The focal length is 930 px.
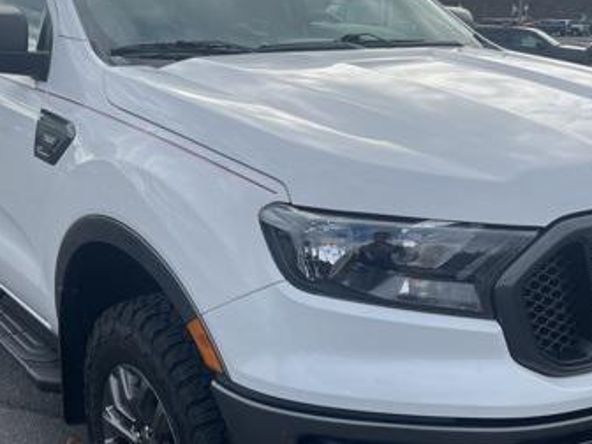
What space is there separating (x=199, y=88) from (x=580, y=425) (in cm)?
129

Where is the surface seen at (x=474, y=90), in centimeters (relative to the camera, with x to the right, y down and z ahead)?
(50, -37, 263)

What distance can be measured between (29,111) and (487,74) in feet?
4.92

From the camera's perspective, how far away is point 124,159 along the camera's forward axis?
2509 millimetres

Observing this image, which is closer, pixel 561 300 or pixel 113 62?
pixel 561 300

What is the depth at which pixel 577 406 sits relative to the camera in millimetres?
1990

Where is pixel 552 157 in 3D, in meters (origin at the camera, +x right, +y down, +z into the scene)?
(0.58, -0.15, 2.12)

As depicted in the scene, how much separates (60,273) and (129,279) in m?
0.22

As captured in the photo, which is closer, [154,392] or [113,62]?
[154,392]

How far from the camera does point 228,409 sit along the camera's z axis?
2.08 metres

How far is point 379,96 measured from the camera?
2.50 meters

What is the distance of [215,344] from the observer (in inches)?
83.1

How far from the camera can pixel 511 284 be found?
196 centimetres

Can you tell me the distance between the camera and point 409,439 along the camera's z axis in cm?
194

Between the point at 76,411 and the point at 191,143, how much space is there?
1.17 m

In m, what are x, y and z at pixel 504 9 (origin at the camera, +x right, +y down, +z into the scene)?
(15.14, -15.39, 68.08)

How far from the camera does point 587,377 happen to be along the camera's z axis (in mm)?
2044

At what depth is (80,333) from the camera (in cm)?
291

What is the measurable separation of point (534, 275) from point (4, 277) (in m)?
2.23

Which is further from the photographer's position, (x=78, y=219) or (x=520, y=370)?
(x=78, y=219)

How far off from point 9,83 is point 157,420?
1.43 m

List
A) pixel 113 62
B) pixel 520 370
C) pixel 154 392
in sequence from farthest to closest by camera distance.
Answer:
pixel 113 62 > pixel 154 392 > pixel 520 370

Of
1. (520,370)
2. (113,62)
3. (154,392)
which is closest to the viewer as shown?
(520,370)
